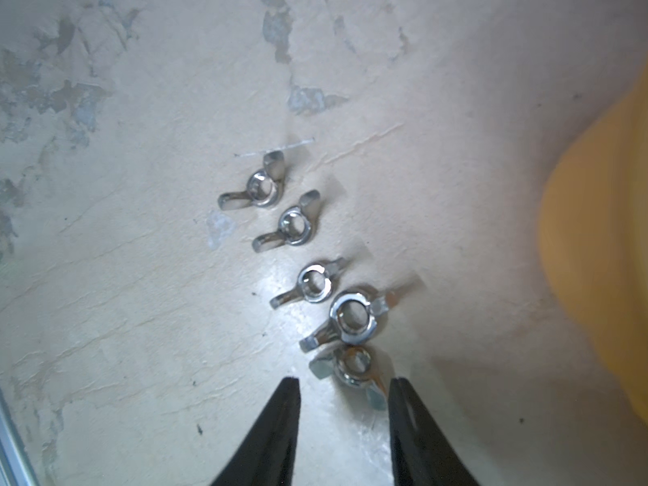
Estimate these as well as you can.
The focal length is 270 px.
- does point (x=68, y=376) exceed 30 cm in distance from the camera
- no
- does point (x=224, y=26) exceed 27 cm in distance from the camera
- no
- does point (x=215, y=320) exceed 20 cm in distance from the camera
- no
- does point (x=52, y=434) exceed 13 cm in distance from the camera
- yes
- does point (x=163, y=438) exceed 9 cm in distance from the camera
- yes
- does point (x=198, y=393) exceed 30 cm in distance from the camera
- no
